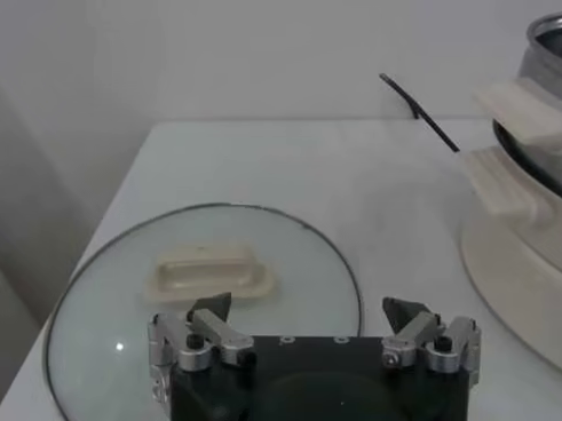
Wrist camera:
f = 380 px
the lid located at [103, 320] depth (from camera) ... 34.1 centimetres.
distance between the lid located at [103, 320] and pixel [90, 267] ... 7.3 centimetres.
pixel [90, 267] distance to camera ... 39.0 centimetres.
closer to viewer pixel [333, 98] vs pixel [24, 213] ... Pixel [333, 98].
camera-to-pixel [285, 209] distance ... 47.0 centimetres.
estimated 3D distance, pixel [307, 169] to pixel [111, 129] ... 35.6 centimetres.
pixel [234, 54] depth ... 57.9 centimetres.
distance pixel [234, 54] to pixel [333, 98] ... 17.6 centimetres.
